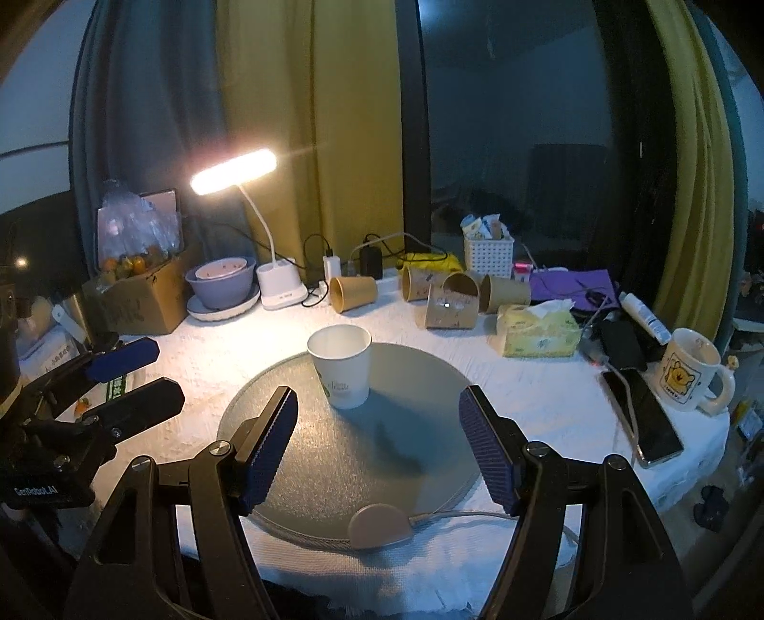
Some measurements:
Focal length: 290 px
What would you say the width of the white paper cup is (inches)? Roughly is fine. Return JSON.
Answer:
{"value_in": 2}
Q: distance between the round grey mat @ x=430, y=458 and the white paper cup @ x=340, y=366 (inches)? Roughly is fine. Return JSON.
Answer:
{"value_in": 5}
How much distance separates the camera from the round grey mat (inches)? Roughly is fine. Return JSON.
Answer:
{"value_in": 10}
